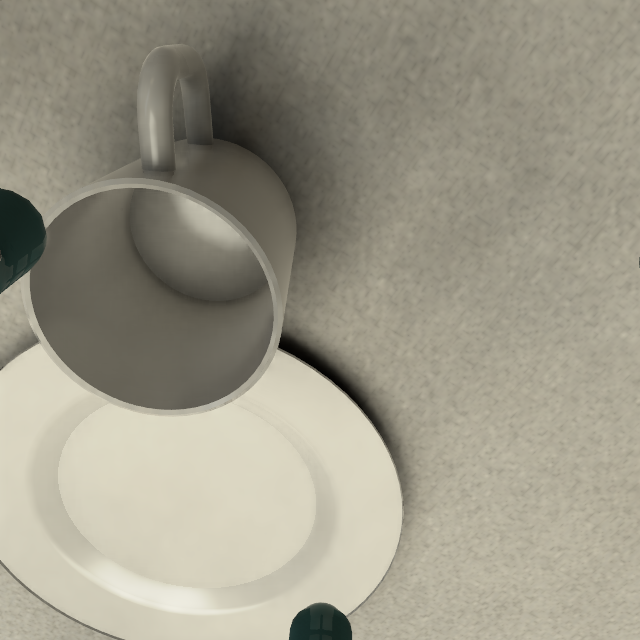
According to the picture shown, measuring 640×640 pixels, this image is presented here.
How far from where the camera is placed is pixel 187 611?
1.267 feet

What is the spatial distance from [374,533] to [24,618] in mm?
274

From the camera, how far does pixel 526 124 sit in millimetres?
252

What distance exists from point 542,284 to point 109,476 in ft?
0.882

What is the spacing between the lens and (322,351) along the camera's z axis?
1.010 ft

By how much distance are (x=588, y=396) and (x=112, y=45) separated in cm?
29.0

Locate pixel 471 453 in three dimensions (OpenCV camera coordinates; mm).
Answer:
(87, 77, 334)

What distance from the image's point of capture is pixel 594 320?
0.958 feet

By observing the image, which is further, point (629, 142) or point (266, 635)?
point (266, 635)

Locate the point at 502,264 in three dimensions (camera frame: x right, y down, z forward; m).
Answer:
(0.089, -0.027, 0.281)

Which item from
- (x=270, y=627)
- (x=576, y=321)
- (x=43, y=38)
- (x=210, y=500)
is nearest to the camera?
(x=43, y=38)

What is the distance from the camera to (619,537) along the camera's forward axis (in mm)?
357

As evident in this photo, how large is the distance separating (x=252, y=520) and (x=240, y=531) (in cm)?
1.3

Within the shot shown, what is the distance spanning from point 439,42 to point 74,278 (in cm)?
17.5

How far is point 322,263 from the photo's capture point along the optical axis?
0.936ft

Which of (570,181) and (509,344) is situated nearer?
(570,181)

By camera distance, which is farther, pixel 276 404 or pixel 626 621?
pixel 626 621

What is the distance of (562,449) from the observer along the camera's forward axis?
329 mm

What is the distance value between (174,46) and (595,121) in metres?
0.177

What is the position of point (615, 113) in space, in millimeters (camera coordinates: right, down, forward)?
(127, -89, 248)

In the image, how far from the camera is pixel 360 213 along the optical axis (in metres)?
0.273

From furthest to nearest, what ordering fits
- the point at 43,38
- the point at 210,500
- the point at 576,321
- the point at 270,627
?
the point at 270,627, the point at 210,500, the point at 576,321, the point at 43,38

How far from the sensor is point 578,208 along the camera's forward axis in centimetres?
26.7
